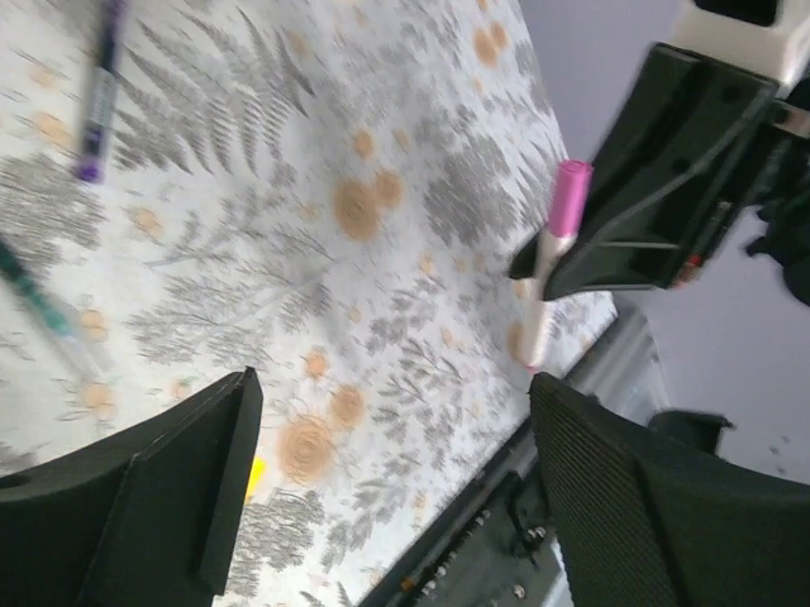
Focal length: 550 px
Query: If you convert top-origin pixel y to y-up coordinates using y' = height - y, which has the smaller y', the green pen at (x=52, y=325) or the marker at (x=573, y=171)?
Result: the green pen
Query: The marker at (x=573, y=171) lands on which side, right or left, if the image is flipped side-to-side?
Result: left
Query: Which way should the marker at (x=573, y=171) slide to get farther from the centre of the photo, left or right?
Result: right
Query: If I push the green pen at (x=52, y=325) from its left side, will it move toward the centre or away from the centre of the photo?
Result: toward the centre
